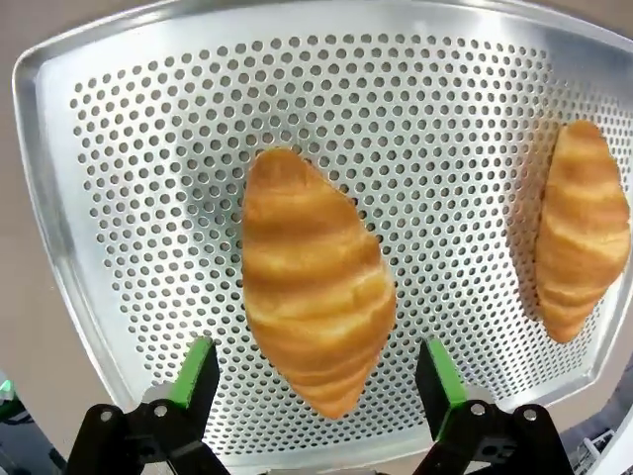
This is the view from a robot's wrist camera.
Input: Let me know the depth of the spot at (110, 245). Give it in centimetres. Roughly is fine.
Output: It's about 16 cm away.
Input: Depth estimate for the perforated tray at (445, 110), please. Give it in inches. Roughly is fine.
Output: Estimated at 6 in.
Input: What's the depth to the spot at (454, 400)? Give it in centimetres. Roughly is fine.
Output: That's 9 cm.
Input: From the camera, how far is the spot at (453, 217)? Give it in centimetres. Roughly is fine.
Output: The spot at (453, 217) sits about 18 cm away.
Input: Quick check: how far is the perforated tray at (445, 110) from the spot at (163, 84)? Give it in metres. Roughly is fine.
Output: About 0.13 m, straight-line.
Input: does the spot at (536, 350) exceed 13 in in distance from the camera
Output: no
